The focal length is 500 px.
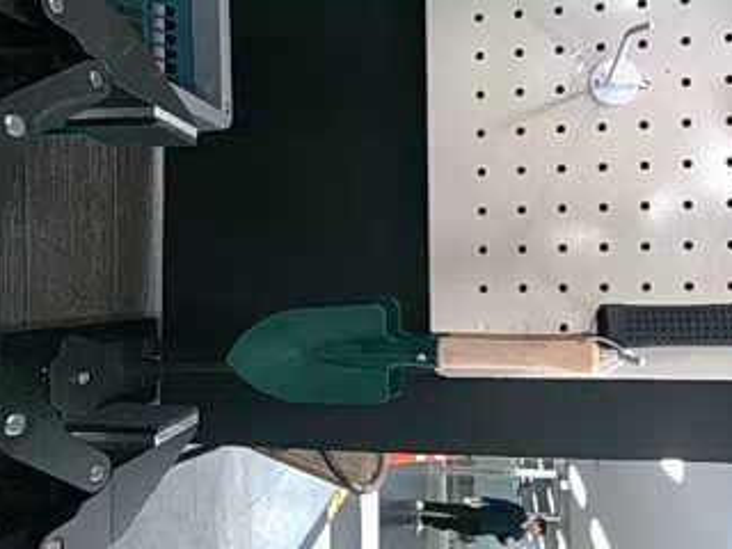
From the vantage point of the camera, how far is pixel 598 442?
0.38 metres

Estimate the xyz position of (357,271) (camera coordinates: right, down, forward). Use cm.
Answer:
(-0.6, -0.3, 42.1)

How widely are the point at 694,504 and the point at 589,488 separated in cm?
117.7

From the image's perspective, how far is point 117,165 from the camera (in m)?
0.44

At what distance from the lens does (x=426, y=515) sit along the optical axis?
488.0 centimetres

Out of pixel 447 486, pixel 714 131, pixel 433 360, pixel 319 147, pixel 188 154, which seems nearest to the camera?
pixel 433 360

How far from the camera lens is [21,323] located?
13.89 inches

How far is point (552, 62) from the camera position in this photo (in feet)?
1.16

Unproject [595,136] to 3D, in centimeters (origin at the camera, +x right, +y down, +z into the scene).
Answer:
(16.8, -10.1, 34.7)

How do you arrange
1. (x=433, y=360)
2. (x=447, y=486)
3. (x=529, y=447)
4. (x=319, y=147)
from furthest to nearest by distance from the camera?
(x=447, y=486), (x=319, y=147), (x=529, y=447), (x=433, y=360)

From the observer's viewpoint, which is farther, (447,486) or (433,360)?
(447,486)

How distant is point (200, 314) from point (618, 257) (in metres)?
0.36

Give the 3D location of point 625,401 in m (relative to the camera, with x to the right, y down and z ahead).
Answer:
(0.206, 0.101, 0.374)

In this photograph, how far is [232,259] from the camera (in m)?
0.45

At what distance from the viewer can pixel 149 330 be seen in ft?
1.54

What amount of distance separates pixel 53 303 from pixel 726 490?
11.784 ft

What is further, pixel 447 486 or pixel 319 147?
pixel 447 486

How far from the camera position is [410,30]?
0.40m

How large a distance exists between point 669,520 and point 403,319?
12.358ft

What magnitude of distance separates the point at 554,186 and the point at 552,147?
1.14 inches

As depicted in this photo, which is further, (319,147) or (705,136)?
(319,147)

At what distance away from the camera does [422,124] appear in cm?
40.2

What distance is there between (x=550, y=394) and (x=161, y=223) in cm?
38.5
